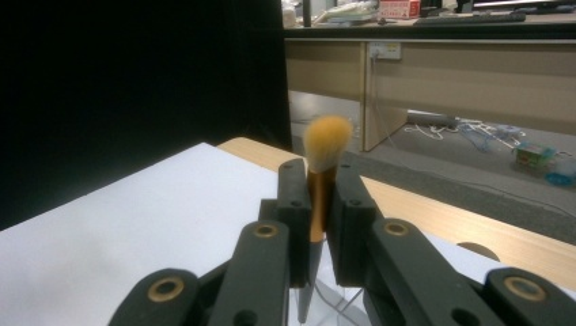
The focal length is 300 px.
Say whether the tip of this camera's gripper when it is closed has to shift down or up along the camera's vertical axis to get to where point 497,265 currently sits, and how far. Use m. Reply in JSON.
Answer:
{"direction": "down", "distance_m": 0.098}

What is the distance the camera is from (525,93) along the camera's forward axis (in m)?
1.24

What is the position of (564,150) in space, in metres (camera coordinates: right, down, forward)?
(1.543, -0.079, 1.630)

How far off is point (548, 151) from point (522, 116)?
45.4 cm

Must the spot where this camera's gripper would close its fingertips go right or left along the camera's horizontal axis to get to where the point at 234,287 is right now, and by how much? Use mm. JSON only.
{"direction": "left", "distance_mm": 18}

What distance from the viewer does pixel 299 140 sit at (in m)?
2.16

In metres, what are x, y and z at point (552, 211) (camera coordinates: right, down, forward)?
(1.173, 0.208, 1.295)

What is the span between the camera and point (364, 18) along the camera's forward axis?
1.57 m

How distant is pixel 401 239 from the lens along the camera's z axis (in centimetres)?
6.5

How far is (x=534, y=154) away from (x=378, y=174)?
810 millimetres

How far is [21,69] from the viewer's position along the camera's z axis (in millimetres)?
674

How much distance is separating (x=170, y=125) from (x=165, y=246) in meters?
0.73

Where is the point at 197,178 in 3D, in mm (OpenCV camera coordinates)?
(-159, 26, 525)

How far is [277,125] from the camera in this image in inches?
57.71

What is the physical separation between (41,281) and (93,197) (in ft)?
0.58

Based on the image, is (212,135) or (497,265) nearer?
(497,265)

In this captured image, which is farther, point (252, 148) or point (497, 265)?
point (252, 148)

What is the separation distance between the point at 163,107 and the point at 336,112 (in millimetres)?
1637

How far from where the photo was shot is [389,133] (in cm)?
200.3

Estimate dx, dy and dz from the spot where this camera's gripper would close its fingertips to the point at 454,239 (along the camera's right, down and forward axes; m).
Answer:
(0.200, 0.086, 0.254)

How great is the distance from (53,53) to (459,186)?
1.70m

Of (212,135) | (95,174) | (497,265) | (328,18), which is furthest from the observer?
(328,18)

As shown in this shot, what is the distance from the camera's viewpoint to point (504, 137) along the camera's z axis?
1.88 m

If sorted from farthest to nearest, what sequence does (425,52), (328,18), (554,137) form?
(554,137), (328,18), (425,52)

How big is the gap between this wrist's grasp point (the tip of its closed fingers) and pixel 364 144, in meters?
1.81

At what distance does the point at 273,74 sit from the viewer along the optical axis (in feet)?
4.43

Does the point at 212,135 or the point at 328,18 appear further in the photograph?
the point at 328,18
